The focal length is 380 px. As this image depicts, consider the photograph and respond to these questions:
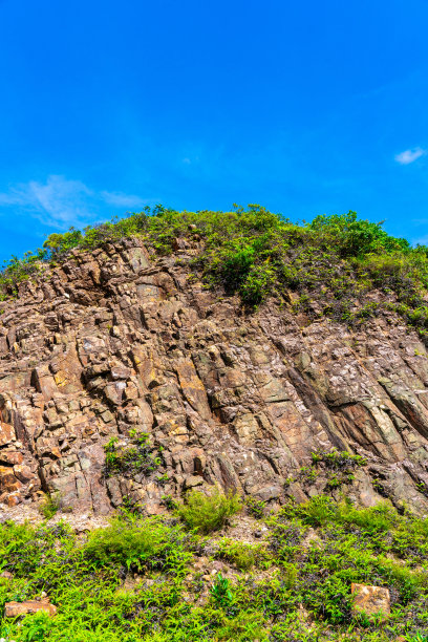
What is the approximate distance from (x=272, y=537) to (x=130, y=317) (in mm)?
9661

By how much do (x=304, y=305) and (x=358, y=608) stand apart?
1093 centimetres

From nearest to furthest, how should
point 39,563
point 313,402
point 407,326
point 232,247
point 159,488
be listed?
point 39,563
point 159,488
point 313,402
point 407,326
point 232,247

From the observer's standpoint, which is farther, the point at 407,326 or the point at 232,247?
the point at 232,247

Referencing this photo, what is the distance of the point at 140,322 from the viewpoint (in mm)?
15648

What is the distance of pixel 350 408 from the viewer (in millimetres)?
13141

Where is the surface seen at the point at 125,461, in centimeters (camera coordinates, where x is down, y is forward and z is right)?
(430, 1163, -272)

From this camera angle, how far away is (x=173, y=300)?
53.8 ft

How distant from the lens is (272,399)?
13344mm

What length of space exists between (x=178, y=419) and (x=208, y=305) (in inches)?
215

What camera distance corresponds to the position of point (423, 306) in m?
16.4

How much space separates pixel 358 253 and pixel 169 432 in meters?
13.3

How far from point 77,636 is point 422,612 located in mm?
6989

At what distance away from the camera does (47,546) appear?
9.35m

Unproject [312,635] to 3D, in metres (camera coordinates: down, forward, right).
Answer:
(6.27, 7.57, 1.96)

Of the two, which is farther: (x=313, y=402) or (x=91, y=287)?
(x=91, y=287)

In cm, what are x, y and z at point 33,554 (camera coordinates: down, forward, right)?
(556, 903, -431)

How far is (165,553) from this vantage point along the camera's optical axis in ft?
30.2

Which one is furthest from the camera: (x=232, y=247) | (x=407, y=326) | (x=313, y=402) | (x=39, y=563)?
(x=232, y=247)

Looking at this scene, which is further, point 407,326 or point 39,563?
point 407,326

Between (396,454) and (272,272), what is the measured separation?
9.04 m

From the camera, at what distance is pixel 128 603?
7984 mm

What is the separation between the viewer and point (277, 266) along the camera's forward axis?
18.1m
